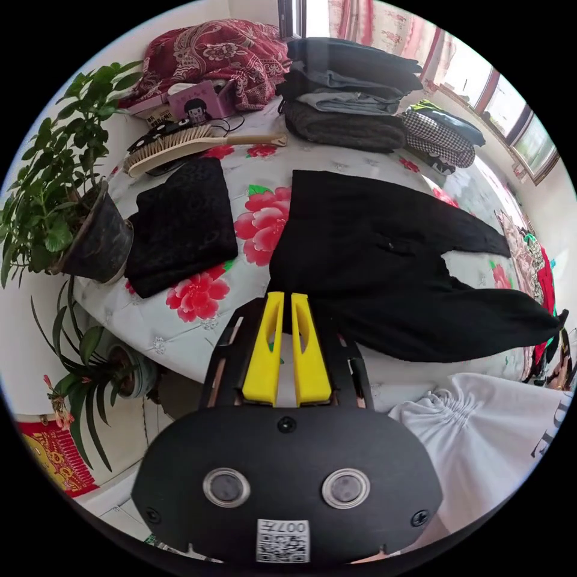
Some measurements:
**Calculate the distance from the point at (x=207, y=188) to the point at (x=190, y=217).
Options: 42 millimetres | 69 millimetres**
69 millimetres

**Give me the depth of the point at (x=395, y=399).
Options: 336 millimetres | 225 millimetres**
225 millimetres

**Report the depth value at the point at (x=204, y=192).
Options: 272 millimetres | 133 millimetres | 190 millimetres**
272 millimetres

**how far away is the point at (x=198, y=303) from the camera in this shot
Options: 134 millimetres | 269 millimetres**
269 millimetres

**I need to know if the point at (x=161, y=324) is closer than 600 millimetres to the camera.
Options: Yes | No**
Yes

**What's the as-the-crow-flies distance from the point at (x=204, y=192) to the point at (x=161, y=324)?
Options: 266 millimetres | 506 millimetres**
266 millimetres

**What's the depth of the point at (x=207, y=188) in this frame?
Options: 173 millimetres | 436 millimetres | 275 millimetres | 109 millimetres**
275 millimetres

